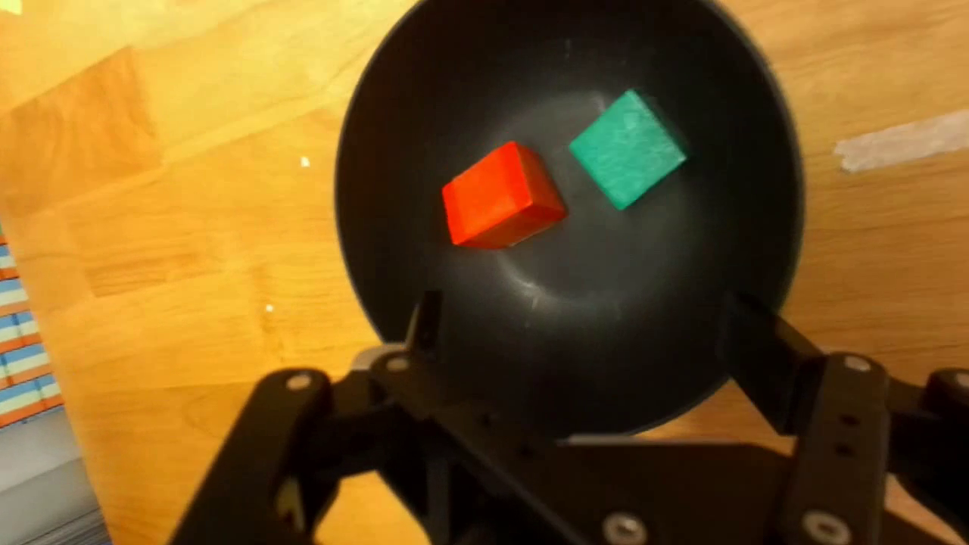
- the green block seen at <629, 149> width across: 34 millimetres
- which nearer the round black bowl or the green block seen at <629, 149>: the green block
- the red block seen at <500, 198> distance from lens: 228 millimetres
